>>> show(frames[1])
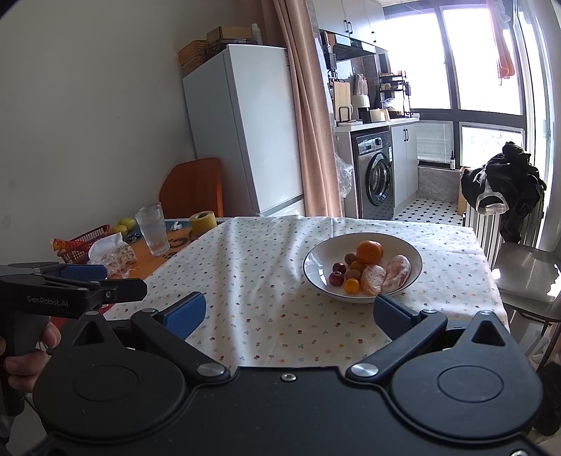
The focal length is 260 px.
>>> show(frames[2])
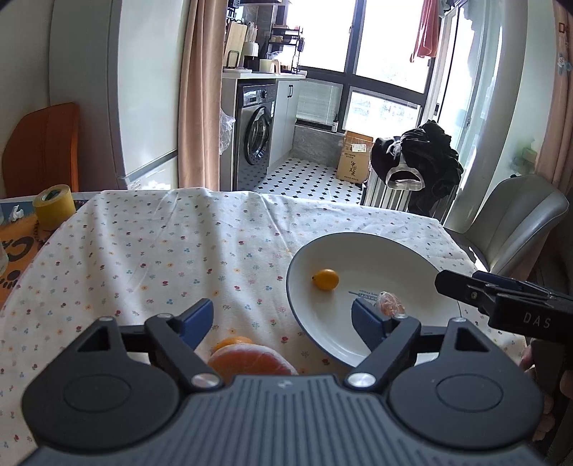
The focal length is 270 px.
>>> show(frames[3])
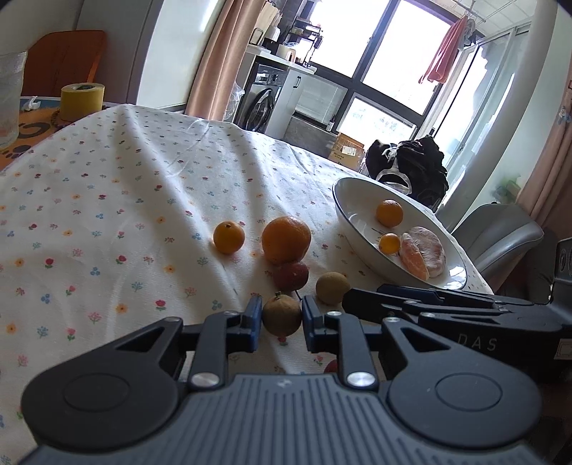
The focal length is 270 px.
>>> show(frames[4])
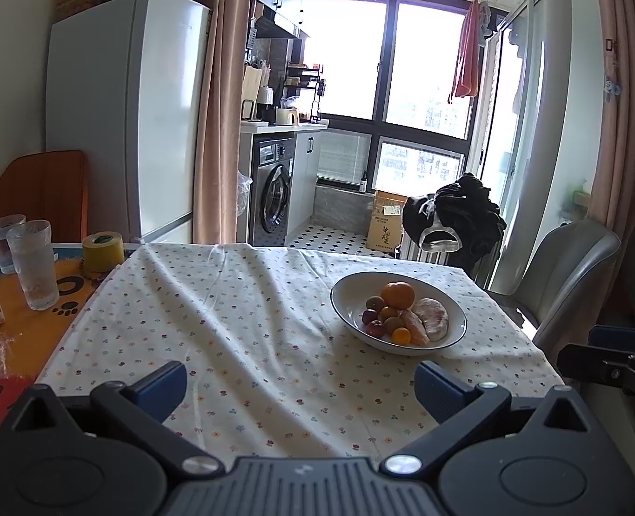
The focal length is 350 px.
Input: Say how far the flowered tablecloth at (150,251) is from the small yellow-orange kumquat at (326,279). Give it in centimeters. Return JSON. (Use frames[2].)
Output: {"estimate_cm": 22.7}
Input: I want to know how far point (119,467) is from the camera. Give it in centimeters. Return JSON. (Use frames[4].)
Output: {"estimate_cm": 4.9}
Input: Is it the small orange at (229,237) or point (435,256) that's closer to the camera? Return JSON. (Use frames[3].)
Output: {"estimate": "small orange at (229,237)"}
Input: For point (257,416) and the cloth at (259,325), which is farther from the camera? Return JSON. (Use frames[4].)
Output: {"estimate": "cloth at (259,325)"}
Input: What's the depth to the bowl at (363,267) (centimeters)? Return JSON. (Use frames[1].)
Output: {"estimate_cm": 43.8}
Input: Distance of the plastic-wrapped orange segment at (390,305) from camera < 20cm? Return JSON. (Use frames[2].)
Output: {"estimate": false}
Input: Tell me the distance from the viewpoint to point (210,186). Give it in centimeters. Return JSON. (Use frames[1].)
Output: {"estimate_cm": 129.0}
